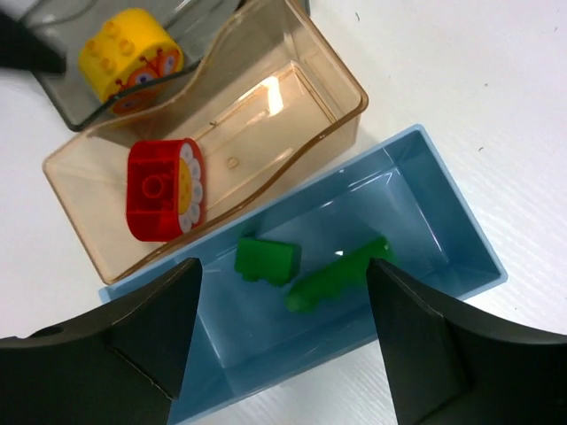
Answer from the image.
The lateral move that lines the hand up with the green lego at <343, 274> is 3.2 cm right.
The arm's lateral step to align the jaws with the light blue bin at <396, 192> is 6.9 cm right.
